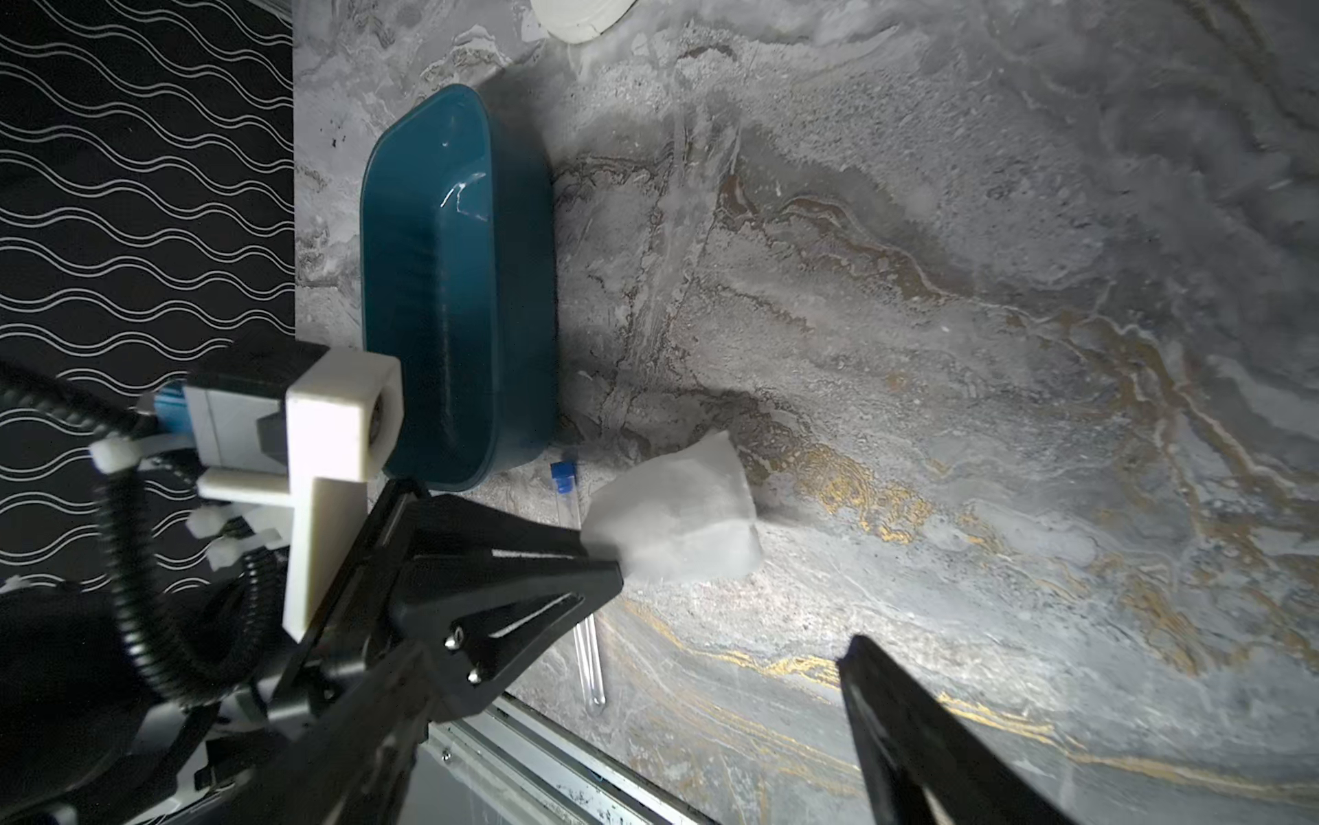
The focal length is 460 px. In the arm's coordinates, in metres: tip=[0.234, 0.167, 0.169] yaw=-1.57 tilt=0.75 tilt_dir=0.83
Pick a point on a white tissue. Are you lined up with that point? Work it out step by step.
White tissue: at (670, 520)
Where the gripper would land if lowered straight down: (827, 521)
Error right in the image ≈ -0.045 m
Error up in the image ≈ 0.007 m
Image right, in the arm's axes = (cos(yaw), sin(yaw)) = (cos(-1.57), sin(-1.57)) = (0.001, -1.000)
Image up, in the arm's axes = (-sin(yaw), cos(yaw)) = (1.000, 0.001)
Move = error right * image right + error up * image up = -0.045 * (0.001, -1.000) + 0.007 * (1.000, 0.001) = (0.007, 0.045) m
New position = tip + move = (0.234, 0.167) + (0.007, 0.045) = (0.241, 0.212) m
Distance to move = sqrt(0.007^2 + 0.045^2) = 0.046 m
Lined up (within 0.02 m)? 0.046 >= 0.02, so no
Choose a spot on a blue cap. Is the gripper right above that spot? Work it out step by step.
Blue cap: at (565, 468)
Where the gripper would land if lowered straight down: (827, 521)
Error right in the image ≈ -0.170 m
Error up in the image ≈ 0.013 m
Image right, in the arm's axes = (cos(yaw), sin(yaw)) = (cos(-1.57), sin(-1.57)) = (0.001, -1.000)
Image up, in the arm's axes = (-sin(yaw), cos(yaw)) = (1.000, 0.001)
Move = error right * image right + error up * image up = -0.170 * (0.001, -1.000) + 0.013 * (1.000, 0.001) = (0.013, 0.170) m
New position = tip + move = (0.234, 0.167) + (0.013, 0.170) = (0.247, 0.337) m
Distance to move = sqrt(0.013^2 + 0.170^2) = 0.170 m
Lined up (within 0.02 m)? 0.170 >= 0.02, so no
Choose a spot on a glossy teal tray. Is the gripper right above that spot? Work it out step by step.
Glossy teal tray: at (455, 184)
Where the gripper would land if lowered straight down: (827, 521)
Error right in the image ≈ -0.291 m
Error up in the image ≈ 0.225 m
Image right, in the arm's axes = (cos(yaw), sin(yaw)) = (cos(-1.57), sin(-1.57)) = (0.001, -1.000)
Image up, in the arm's axes = (-sin(yaw), cos(yaw)) = (1.000, 0.001)
Move = error right * image right + error up * image up = -0.291 * (0.001, -1.000) + 0.225 * (1.000, 0.001) = (0.225, 0.291) m
New position = tip + move = (0.234, 0.167) + (0.225, 0.291) = (0.459, 0.458) m
Distance to move = sqrt(0.225^2 + 0.291^2) = 0.368 m
Lined up (within 0.02 m)? 0.368 >= 0.02, so no
